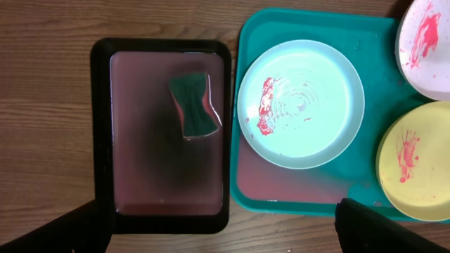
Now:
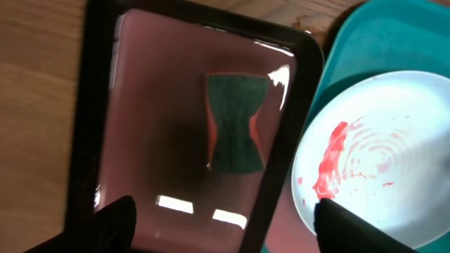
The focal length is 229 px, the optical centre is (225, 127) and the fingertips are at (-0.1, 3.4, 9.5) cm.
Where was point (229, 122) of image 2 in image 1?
[187, 104]
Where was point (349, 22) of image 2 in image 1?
[245, 28]
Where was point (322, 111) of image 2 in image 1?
[253, 71]
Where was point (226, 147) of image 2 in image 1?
[190, 120]
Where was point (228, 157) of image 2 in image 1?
[193, 126]
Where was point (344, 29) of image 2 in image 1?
[244, 32]
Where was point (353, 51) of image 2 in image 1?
[256, 42]
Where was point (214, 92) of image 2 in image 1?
[174, 88]
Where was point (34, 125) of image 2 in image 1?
[66, 139]
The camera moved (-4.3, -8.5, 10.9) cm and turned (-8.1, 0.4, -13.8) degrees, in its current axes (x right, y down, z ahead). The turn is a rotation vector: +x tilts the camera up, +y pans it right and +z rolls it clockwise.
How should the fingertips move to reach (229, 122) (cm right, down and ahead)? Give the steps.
In image 1: (187, 104)
Lens distortion: small
With the camera's turn undone = (187, 104) rotated by (8.1, -0.4, 13.8) degrees = (195, 62)
Shift in y = 62 - 122 = -60 px
Pixels from centre = 62 - 127 = -65 px
Depth = (focal length * move down - pixels from centre * move ahead) / shift = (229 * (-8.5) - (-65) * 10.9) / (-60) = (-1946.5 - (-708.5)) / (-60) = -1238 / (-60) = 20.6 cm
Right of the camera = (x - centre x) * depth / focal length = (229 - 225) * 20.6 / 229 = 0.4 cm
Down from the camera = (y - centre y) * depth / focal length = (122 - 127) * 20.6 / 229 = -0.4 cm
Offset = (right, down, depth) - fingertips = (0.4, -0.4, 20.6) - (-0.1, 3.4, 9.5) = (0.5, -3.8, 11.1) cm
Between the fingers? no
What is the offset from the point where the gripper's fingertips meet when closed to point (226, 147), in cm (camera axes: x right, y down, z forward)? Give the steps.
In image 1: (190, 120)
Lens distortion: small
With the camera's turn undone = (190, 120) rotated by (8.1, -0.4, 13.8) degrees = (194, 79)
Shift in y = 79 - 147 = -68 px
Pixels from centre = 79 - 127 = -48 px
Depth = (focal length * move down - pixels from centre * move ahead) / shift = (229 * (-8.5) - (-48) * 10.9) / (-68) = (-1946.5 - (-523.2)) / (-68) = -1423.3 / (-68) = 20.9 cm
Right of the camera = (x - centre x) * depth / focal length = (226 - 225) * 20.9 / 229 = 0.1 cm
Down from the camera = (y - centre y) * depth / focal length = (147 - 127) * 20.9 / 229 = 1.8 cm
Offset = (right, down, depth) - fingertips = (0.1, 1.8, 20.9) - (-0.1, 3.4, 9.5) = (0.2, -1.6, 11.4) cm
Between the fingers? no
